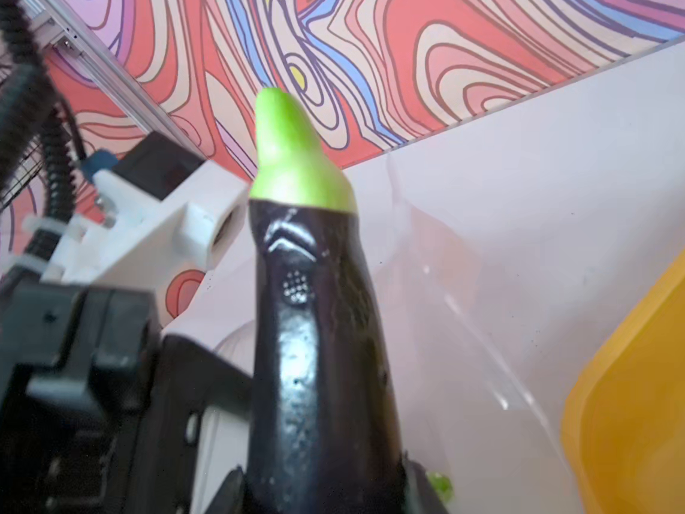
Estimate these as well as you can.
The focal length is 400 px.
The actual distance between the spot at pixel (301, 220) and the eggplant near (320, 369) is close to 0.03 metres.
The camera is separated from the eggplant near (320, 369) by 0.09 metres.
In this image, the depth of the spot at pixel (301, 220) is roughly 0.09 metres.
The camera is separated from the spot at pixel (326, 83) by 0.55 metres.
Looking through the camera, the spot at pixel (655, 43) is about 0.40 metres away.
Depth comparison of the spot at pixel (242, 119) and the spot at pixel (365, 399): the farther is the spot at pixel (242, 119).
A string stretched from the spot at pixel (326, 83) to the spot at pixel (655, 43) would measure 0.36 metres.
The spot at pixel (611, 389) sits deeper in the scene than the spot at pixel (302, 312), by 0.09 metres.
